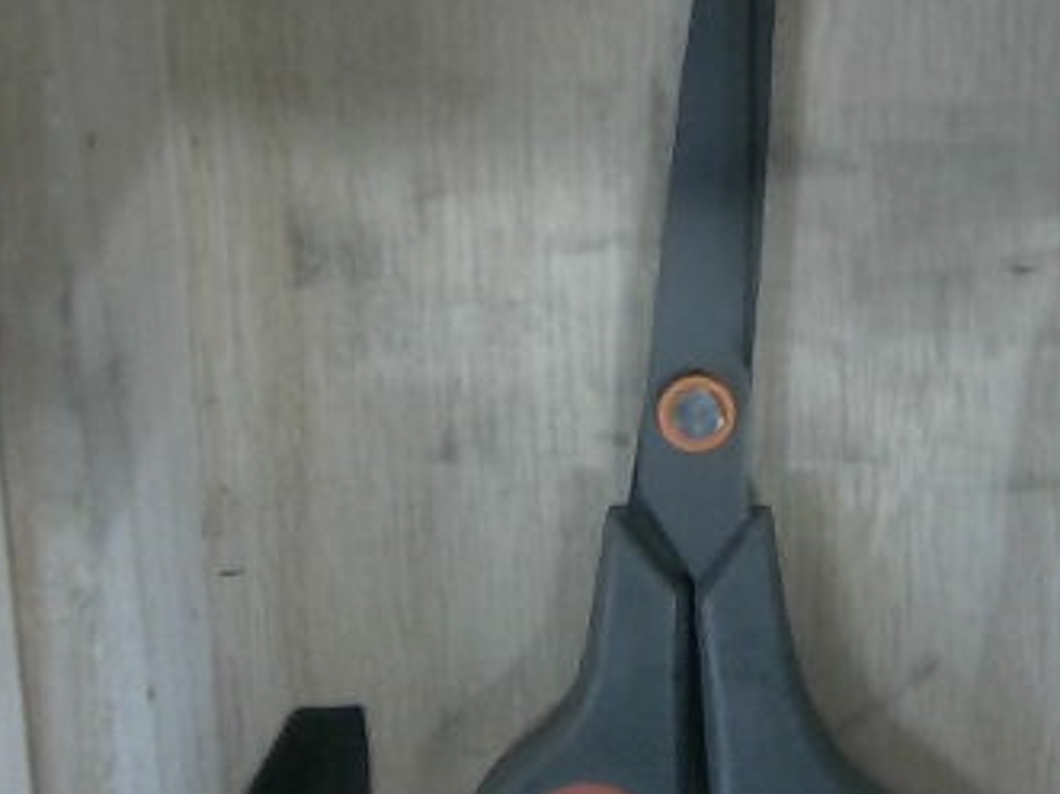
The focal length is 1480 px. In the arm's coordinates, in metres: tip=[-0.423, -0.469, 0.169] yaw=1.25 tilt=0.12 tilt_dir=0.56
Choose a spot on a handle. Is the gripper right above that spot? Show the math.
Handle: at (792, 792)
Going straight down, the gripper lands at: (757, 562)
Offset right in the image ≈ 0.005 m
Offset up in the image ≈ -0.033 m
Image right, in the arm's axes = (cos(yaw), sin(yaw)) = (cos(1.25), sin(1.25)) = (0.315, 0.949)
Image up, in the arm's axes = (-sin(yaw), cos(yaw)) = (-0.949, 0.315)
Move = offset right * image right + offset up * image up = 0.005 * (0.315, 0.949) + (-0.033) * (-0.949, 0.315) = (0.033, -0.006) m
New position = tip + move = (-0.423, -0.469) + (0.033, -0.006) = (-0.390, -0.475) m
Length of the move = sqrt(0.033^2 + (-0.006)^2) = 0.034 m
Lined up (within 0.02 m)? 0.034 >= 0.02, so no
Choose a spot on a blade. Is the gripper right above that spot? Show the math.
Blade: at (706, 296)
Going straight down, the gripper lands at: (757, 562)
Offset right in the image ≈ -0.006 m
Offset up in the image ≈ 0.037 m
Image right, in the arm's axes = (cos(yaw), sin(yaw)) = (cos(1.25), sin(1.25)) = (0.315, 0.949)
Image up, in the arm's axes = (-sin(yaw), cos(yaw)) = (-0.949, 0.315)
Move = offset right * image right + offset up * image up = -0.006 * (0.315, 0.949) + 0.037 * (-0.949, 0.315) = (-0.037, 0.006) m
New position = tip + move = (-0.423, -0.469) + (-0.037, 0.006) = (-0.460, -0.463) m
Length of the move = sqrt((-0.037)^2 + 0.006^2) = 0.037 m
Lined up (within 0.02 m)? 0.037 >= 0.02, so no
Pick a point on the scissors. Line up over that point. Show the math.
Scissors: at (683, 725)
Going straight down, the gripper lands at: (757, 562)
Offset right in the image ≈ -0.010 m
Offset up in the image ≈ -0.023 m
Image right, in the arm's axes = (cos(yaw), sin(yaw)) = (cos(1.25), sin(1.25)) = (0.315, 0.949)
Image up, in the arm's axes = (-sin(yaw), cos(yaw)) = (-0.949, 0.315)
Move = offset right * image right + offset up * image up = -0.010 * (0.315, 0.949) + (-0.023) * (-0.949, 0.315) = (0.019, -0.017) m
New position = tip + move = (-0.423, -0.469) + (0.019, -0.017) = (-0.404, -0.486) m
Length of the move = sqrt(0.019^2 + (-0.017)^2) = 0.025 m
Lined up already (within 0.02 m)? 0.025 >= 0.02, so no
